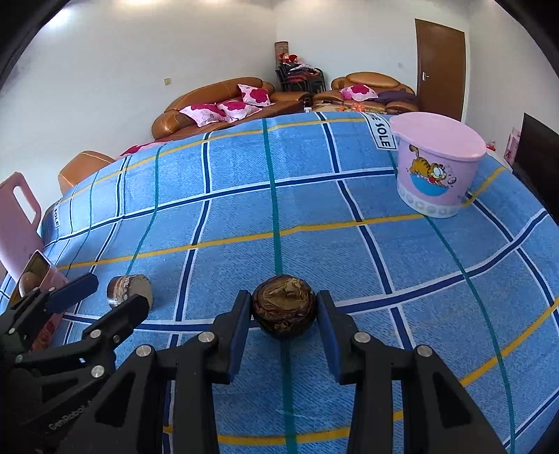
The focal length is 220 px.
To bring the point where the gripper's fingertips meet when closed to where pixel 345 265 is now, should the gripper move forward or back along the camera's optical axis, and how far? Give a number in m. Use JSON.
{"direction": "forward", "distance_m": 0.027}

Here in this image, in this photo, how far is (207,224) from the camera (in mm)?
212

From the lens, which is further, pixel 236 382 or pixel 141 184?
pixel 141 184

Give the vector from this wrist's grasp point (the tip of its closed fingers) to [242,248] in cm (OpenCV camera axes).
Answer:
(-3.5, -3.0, 5.2)

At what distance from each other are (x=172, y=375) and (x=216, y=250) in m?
0.13

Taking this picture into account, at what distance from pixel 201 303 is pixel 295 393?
93mm

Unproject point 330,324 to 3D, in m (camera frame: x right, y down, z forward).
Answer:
(0.021, 0.037, 0.087)

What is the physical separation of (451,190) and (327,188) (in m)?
0.13

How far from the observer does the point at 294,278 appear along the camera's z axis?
0.12 m

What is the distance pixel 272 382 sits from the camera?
10.3 centimetres

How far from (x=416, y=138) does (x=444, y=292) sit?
0.426 feet

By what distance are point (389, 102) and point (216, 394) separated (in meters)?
3.32

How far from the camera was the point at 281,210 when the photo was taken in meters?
0.21

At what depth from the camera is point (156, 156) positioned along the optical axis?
25.0 centimetres

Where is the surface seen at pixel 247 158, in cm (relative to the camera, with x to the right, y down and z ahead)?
(-4.1, -9.8, 24.3)

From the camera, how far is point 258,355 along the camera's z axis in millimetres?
116

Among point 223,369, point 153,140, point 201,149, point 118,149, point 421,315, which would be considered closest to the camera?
point 223,369

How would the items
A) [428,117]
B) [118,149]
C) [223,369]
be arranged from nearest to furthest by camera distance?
[223,369]
[428,117]
[118,149]

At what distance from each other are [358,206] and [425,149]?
3.51 inches

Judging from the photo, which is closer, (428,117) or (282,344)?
(282,344)

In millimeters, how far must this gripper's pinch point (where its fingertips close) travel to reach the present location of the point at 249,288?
34

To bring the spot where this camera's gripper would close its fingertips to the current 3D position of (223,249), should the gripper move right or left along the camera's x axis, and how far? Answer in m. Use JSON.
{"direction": "left", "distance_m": 0.052}

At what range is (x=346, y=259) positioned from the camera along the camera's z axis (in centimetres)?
16.0

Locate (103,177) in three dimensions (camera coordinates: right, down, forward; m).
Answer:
(-0.300, -0.107, 0.256)

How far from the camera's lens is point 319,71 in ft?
9.31

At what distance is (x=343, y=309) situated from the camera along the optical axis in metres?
0.13
